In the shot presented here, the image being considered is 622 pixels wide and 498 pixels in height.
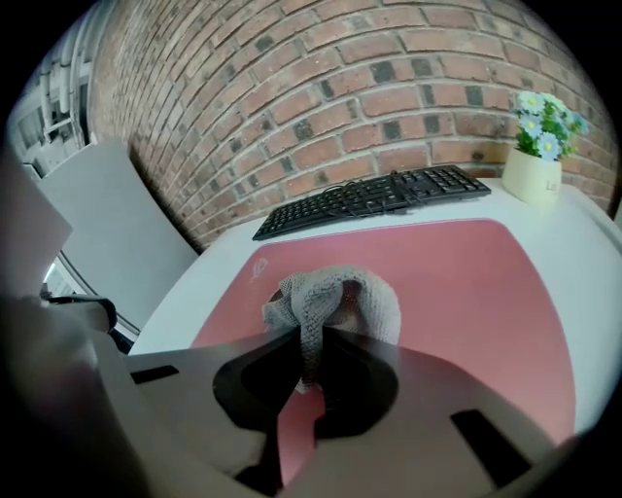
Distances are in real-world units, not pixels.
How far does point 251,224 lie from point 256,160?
19.6 centimetres

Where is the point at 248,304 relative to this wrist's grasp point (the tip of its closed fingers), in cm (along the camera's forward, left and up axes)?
(7.0, 7.6, -1.5)

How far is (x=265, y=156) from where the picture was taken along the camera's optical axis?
32.7 cm

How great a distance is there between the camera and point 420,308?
9.7 cm

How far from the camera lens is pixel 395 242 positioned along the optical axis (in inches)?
6.26

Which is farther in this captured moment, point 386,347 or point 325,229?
point 325,229

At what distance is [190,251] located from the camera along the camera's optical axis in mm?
659

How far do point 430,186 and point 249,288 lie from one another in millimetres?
316

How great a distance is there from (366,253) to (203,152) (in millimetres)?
549

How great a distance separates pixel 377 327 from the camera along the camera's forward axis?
0.279 feet

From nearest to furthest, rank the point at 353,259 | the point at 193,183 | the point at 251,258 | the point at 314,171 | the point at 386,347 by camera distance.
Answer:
the point at 386,347 < the point at 353,259 < the point at 251,258 < the point at 314,171 < the point at 193,183

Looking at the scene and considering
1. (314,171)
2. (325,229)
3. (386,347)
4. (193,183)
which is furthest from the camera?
(193,183)

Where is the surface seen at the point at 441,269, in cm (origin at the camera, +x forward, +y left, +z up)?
(11.0, -12.1, -1.6)

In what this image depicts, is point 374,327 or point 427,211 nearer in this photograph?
point 374,327

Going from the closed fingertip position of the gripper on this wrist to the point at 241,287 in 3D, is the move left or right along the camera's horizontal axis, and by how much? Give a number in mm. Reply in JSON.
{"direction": "left", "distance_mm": 102}

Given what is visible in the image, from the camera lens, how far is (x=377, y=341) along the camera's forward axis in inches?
2.97

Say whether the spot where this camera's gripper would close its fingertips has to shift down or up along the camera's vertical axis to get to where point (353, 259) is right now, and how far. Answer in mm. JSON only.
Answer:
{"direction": "up", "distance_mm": 46}

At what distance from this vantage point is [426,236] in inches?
5.71

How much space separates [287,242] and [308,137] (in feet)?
0.788

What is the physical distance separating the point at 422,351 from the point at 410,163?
339mm

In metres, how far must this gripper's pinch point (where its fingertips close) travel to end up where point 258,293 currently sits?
0.103

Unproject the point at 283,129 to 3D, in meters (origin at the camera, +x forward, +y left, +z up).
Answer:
(0.272, 0.065, 0.280)

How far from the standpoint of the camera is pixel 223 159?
35.4 centimetres

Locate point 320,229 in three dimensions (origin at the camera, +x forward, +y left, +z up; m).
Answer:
(0.249, -0.014, 0.041)

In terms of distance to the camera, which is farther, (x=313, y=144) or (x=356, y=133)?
(x=313, y=144)

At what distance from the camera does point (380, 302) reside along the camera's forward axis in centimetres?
8.3

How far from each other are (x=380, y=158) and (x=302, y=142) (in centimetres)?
17.5
